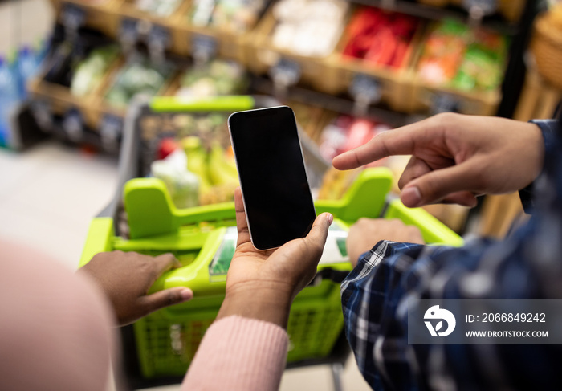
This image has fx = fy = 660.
So how far away from us is the smartphone at [271, 175] in this picture?
A. 710 mm
B. 437 mm
A
How far back from the lens is the surface at [278, 317]?
A. 620 mm
B. 2394 mm
C. 1219 mm
A
Does the surface at [168, 232] appear deeper in the image than the surface at [432, 193]?
A. Yes
B. No
A
I want to know how far the surface at [237, 333] is from the camera.
A. 608 mm
B. 1253 mm
A
How far are the smartphone at [271, 175] and the surface at [278, 317] from each other?
A. 559 mm
B. 163 mm
C. 88 mm
D. 302 mm
B
